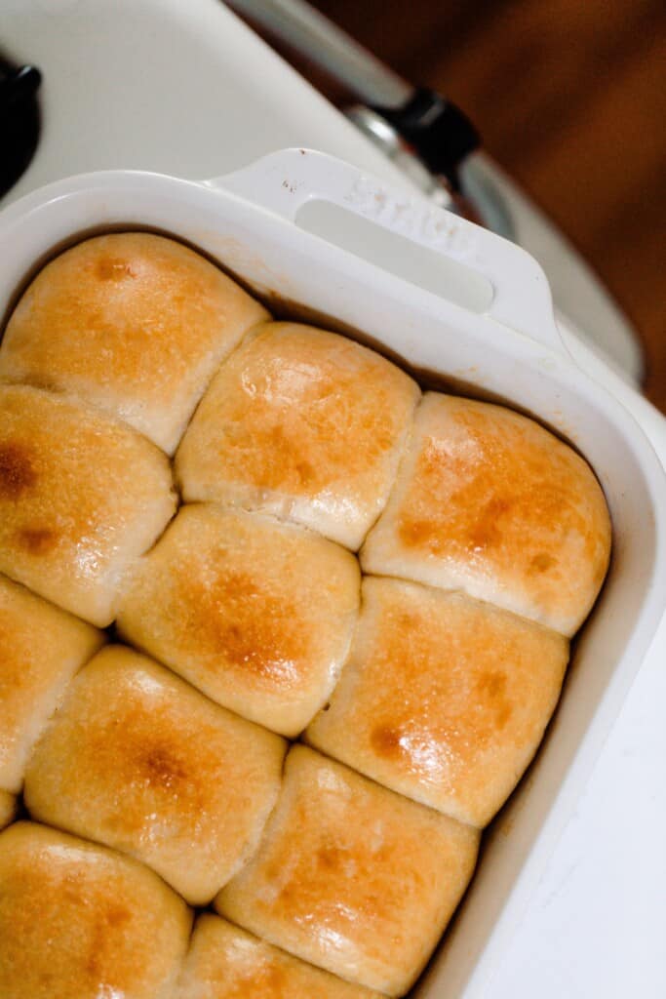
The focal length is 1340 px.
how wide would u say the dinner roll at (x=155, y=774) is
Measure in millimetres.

roughly 73 millimeters

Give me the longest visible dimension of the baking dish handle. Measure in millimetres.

roughly 106 millimeters

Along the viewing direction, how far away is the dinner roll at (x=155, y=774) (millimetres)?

roughly 414 millimeters

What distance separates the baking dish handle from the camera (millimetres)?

roughly 435 millimeters

